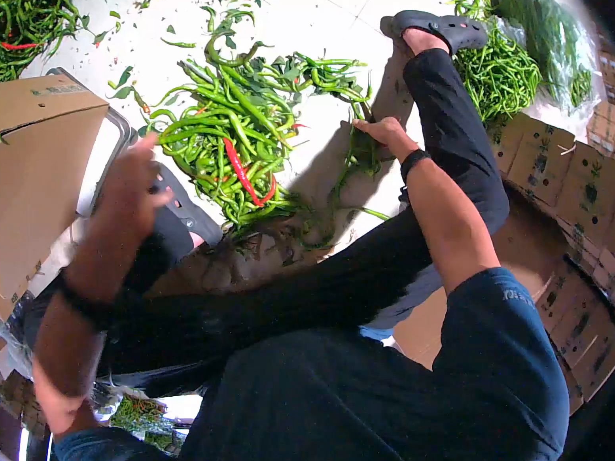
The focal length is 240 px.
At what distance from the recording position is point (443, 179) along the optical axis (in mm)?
307

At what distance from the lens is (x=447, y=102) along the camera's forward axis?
0.368 meters

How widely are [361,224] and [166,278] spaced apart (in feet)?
1.759

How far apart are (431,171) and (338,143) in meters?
0.292

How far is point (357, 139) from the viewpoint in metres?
0.566

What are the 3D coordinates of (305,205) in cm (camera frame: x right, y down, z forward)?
(-0.5, -6.7, 65.6)

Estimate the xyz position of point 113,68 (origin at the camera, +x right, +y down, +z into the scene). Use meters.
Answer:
(-0.459, -0.393, 0.346)

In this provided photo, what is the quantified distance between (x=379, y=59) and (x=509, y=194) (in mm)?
571

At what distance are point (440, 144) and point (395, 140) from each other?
3.65 inches

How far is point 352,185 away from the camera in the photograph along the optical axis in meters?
0.637

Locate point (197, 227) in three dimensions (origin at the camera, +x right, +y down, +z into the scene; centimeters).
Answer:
(-25.7, -0.5, 53.1)

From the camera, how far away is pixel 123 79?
14.51 inches

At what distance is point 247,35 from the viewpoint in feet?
1.305

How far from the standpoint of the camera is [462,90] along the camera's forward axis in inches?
13.90

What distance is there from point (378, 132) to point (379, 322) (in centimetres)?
36.9

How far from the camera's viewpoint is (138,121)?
43.8 cm

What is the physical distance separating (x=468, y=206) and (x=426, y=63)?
36.4 centimetres

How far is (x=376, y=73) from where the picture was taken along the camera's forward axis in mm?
486
